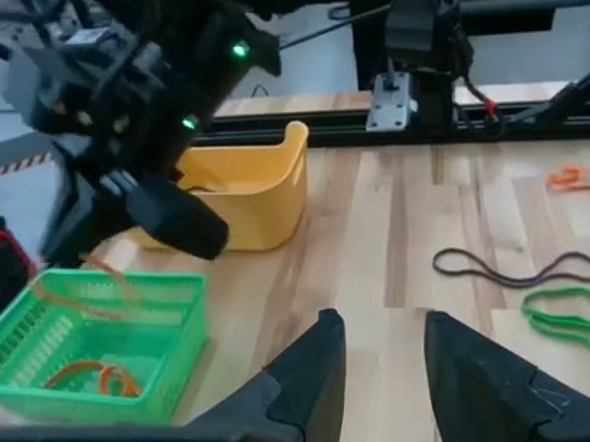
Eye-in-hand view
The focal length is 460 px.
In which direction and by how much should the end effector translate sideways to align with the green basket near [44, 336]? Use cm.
left by 25.4
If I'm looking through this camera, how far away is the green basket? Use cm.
37.1
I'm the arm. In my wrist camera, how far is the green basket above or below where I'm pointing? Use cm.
down by 13.7
